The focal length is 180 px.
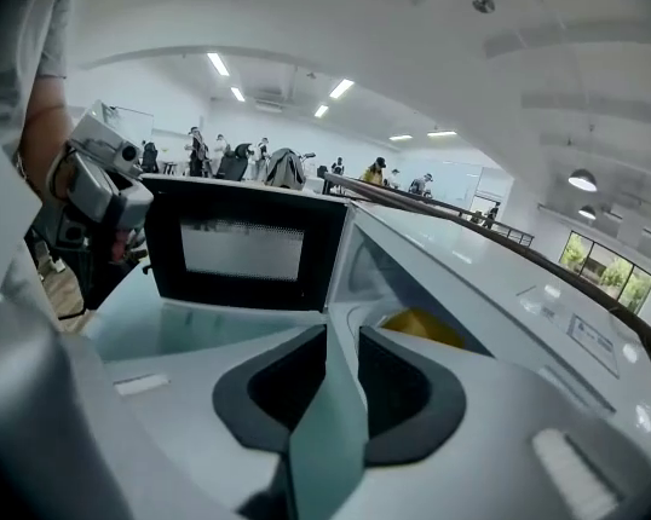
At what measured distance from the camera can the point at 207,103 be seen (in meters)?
3.710

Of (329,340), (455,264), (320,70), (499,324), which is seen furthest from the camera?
(320,70)

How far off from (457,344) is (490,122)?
366.4 centimetres

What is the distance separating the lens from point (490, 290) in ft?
0.318

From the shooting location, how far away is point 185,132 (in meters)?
3.382

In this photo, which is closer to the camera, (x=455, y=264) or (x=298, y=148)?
(x=455, y=264)

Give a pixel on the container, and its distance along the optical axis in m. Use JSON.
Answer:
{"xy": [425, 324], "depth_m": 0.309}

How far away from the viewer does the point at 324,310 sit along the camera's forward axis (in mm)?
399

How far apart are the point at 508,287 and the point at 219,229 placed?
14.74 inches

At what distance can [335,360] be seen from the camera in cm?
30.9

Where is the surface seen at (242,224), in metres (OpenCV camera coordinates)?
(-0.137, -0.056, 0.287)

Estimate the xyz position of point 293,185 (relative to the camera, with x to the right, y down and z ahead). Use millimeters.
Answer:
(-287, -641, 1505)

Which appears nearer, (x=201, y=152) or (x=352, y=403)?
(x=352, y=403)

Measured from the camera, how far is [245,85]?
331.9 centimetres

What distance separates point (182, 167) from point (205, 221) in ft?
14.970

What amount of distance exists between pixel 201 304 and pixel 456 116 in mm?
3270

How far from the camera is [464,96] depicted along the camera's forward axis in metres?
1.538

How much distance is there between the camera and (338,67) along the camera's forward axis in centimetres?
132.3
